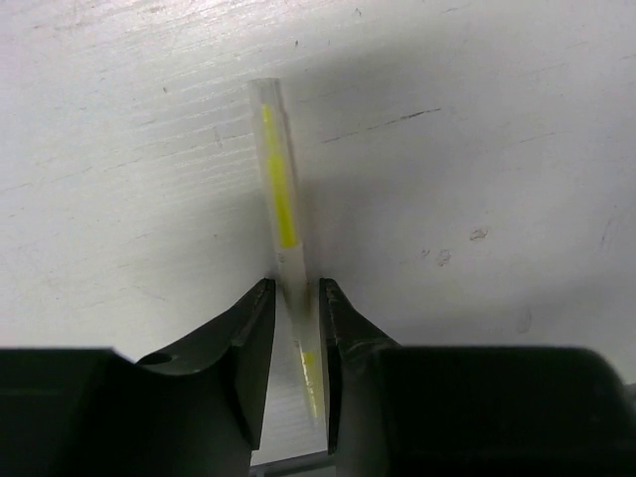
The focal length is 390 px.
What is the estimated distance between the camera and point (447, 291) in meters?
0.153

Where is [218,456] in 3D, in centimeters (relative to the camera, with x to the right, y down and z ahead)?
(-1.9, 4.5, 8.1)

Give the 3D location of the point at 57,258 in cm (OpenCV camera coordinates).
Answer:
(-9.1, 0.6, 13.9)

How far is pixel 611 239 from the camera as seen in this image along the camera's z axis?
145 millimetres

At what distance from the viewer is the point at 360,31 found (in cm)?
10.9

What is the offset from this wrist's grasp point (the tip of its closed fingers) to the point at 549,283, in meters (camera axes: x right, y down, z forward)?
(0.100, 0.000, 0.004)

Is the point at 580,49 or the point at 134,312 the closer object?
the point at 580,49

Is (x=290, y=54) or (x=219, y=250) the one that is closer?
(x=290, y=54)

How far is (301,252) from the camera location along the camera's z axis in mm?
139

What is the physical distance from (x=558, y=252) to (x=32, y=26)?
0.186 m

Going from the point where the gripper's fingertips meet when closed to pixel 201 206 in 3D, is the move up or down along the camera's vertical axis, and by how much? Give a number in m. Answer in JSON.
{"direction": "up", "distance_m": 0.029}

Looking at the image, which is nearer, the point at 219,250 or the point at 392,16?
the point at 392,16

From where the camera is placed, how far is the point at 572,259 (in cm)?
14.8

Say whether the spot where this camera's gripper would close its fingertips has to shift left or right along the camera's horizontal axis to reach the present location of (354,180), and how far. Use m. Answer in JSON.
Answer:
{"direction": "right", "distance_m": 0.020}

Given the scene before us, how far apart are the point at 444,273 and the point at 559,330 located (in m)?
0.063

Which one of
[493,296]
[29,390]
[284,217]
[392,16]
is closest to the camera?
[29,390]

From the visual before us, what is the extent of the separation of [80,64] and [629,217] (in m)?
0.188

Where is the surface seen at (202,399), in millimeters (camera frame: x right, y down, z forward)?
(-19, 28, 70)

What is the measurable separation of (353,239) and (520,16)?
0.271 feet

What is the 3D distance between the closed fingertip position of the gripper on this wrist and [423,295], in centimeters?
5.0

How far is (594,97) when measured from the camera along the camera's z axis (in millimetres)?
120

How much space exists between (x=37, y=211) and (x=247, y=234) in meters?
0.071

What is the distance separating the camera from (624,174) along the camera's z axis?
132 millimetres

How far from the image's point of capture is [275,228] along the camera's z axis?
136mm

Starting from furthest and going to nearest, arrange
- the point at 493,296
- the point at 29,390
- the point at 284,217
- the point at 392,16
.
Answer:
the point at 493,296 → the point at 284,217 → the point at 392,16 → the point at 29,390

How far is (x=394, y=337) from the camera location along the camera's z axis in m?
0.087

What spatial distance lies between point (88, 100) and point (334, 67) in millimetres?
73
